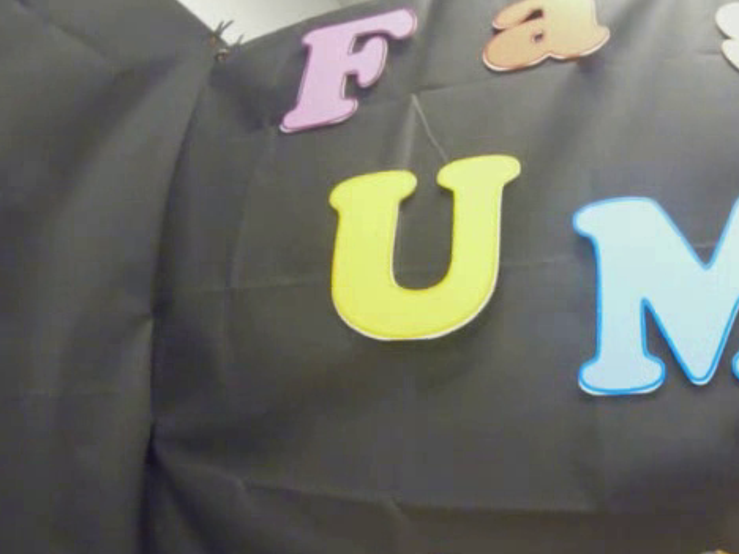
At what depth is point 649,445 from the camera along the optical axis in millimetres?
586

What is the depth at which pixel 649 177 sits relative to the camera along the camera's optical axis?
0.70 metres

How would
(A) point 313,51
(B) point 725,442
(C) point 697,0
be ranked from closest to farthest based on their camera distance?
(B) point 725,442 → (C) point 697,0 → (A) point 313,51

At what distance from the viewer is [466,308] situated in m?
0.79

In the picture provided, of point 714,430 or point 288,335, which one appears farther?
point 288,335

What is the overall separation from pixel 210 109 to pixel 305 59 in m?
0.32

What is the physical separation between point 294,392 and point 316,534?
0.971 feet

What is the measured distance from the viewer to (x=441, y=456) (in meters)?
0.74

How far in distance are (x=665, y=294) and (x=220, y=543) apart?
104.7cm

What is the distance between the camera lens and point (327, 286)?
0.93 m

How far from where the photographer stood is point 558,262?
0.74 m

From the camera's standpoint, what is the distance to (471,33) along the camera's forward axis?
1003mm

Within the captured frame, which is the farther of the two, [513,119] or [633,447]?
[513,119]

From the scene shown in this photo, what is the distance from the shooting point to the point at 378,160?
98.0cm

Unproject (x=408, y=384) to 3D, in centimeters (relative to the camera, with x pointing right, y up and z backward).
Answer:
(5.8, -19.4, -80.0)

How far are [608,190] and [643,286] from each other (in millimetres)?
197

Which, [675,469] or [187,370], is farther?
[187,370]

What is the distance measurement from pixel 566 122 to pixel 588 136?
57mm

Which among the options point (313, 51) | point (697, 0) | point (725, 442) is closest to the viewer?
point (725, 442)

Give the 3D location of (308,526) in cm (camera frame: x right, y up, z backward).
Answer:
(-15.2, -49.9, -83.4)

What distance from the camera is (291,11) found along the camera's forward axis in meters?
2.15

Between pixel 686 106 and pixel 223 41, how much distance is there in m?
1.44

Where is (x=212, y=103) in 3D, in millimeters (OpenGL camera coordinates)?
(-496, 549, -1335)
